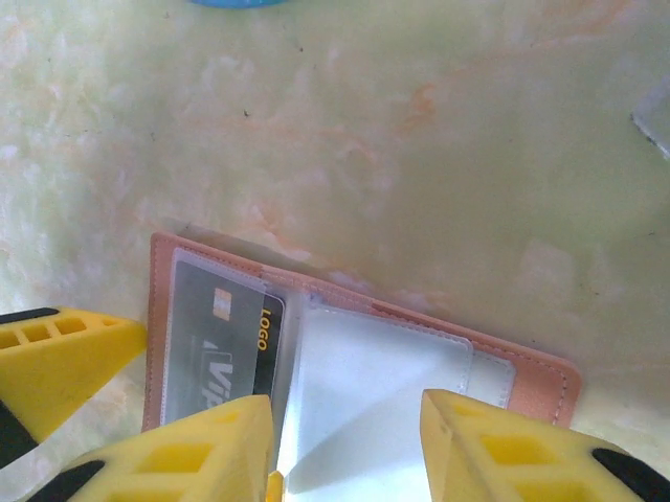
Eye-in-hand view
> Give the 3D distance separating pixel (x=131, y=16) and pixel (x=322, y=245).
about 13.4 cm
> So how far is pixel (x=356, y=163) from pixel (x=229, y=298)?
about 6.7 cm
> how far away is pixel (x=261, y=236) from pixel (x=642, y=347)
about 11.8 cm
